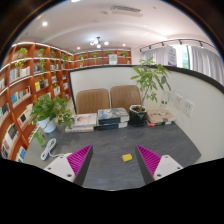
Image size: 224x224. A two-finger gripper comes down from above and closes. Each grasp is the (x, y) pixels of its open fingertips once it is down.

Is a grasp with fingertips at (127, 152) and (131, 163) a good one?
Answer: Yes

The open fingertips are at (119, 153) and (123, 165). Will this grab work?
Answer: No

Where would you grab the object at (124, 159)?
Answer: [[121, 159], [133, 156]]

